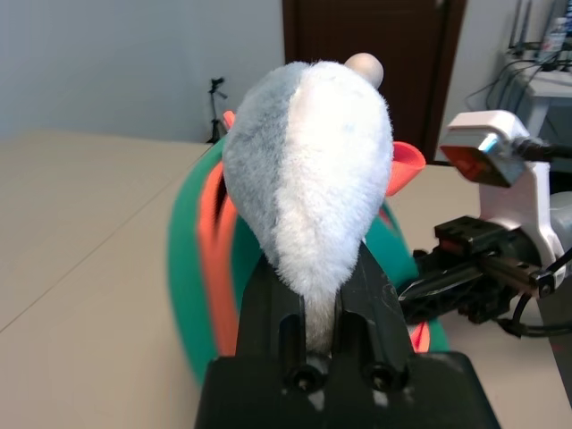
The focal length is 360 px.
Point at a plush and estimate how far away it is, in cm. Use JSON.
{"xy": [308, 149], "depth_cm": 8.4}
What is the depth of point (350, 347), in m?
0.079
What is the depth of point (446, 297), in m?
0.224
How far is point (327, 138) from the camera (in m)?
0.085
